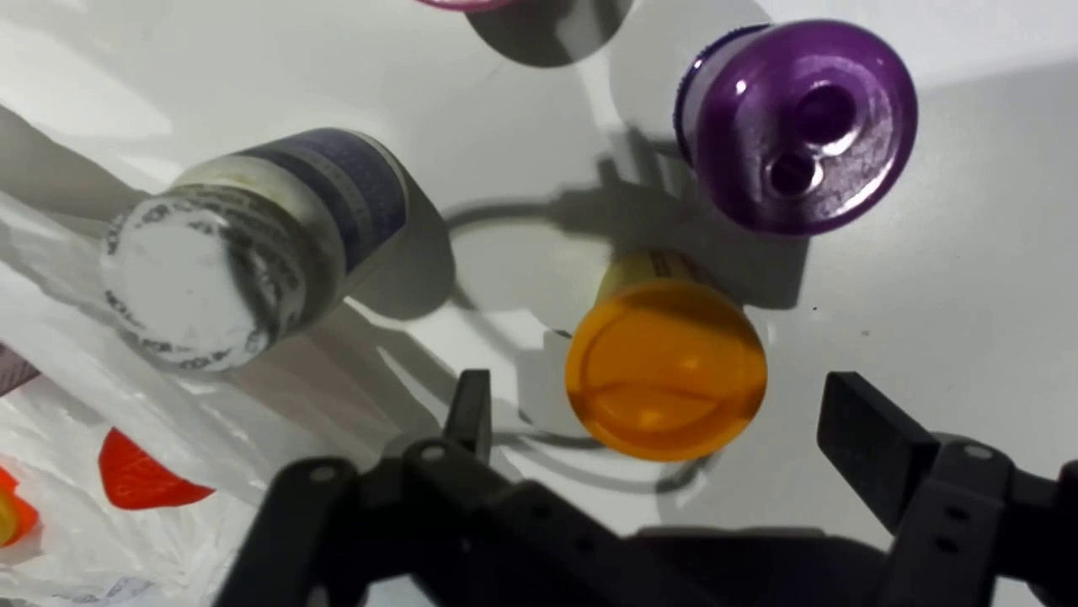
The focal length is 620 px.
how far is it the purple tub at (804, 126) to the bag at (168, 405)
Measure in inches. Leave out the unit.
6.8

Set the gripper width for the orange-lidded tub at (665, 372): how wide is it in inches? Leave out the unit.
2.1

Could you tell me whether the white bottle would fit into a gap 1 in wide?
No.

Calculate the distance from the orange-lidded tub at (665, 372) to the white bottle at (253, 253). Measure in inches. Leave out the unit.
4.0

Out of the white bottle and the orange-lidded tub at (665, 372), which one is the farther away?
orange-lidded tub

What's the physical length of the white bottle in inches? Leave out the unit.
3.6

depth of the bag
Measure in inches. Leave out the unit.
6.6

